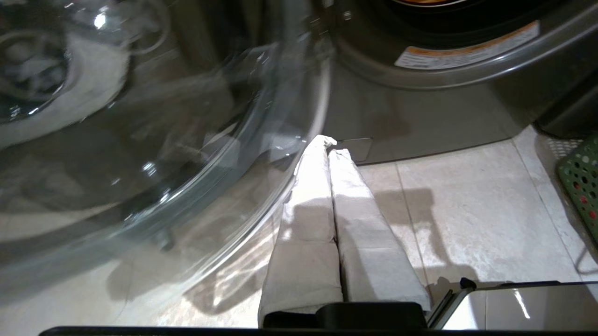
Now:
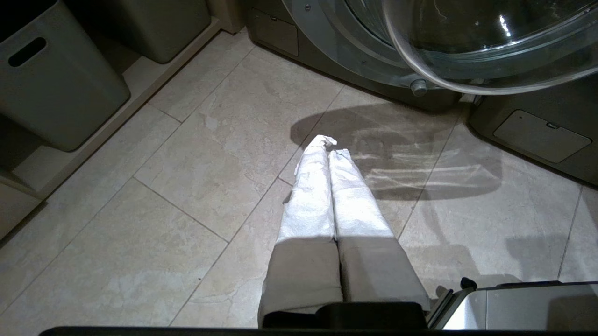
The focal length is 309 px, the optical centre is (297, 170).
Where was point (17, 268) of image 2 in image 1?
out of view
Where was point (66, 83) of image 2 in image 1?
out of view
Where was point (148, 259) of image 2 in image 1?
out of view
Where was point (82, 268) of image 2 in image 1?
out of view
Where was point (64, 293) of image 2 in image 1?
out of view
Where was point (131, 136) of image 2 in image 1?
out of view
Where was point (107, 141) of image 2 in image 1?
out of view
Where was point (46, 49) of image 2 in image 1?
out of view
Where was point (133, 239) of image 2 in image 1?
out of view
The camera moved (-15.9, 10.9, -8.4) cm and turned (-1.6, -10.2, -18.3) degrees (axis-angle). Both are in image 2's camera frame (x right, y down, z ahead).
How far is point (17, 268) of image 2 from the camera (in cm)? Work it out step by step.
Same point in image 1: out of view, so can't triangulate
Depth by eye ≈ 74.2 cm
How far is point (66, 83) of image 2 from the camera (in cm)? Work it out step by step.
Same point in image 1: out of view, so can't triangulate
Depth by eye ≈ 69.7 cm
